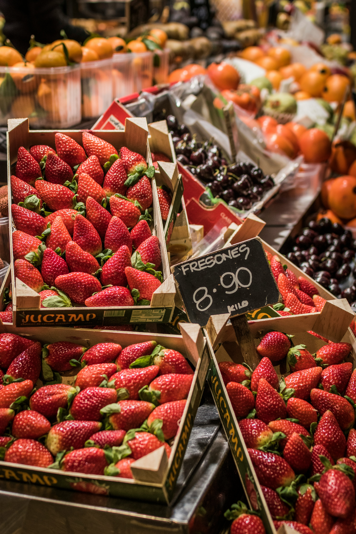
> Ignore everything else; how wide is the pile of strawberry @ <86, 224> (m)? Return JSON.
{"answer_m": 0.263}
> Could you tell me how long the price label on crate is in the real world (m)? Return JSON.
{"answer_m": 0.128}
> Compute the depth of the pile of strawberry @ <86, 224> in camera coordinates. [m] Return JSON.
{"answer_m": 0.860}
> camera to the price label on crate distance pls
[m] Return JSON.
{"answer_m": 0.823}
